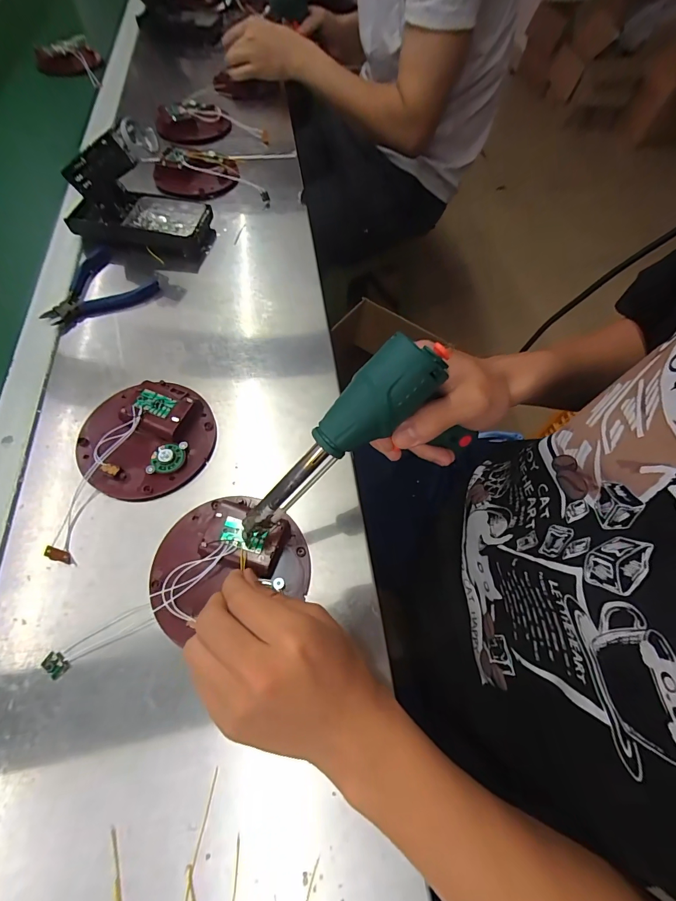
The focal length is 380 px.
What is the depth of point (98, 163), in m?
0.431
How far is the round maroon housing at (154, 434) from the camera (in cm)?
35.0
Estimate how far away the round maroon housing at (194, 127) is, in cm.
63.3
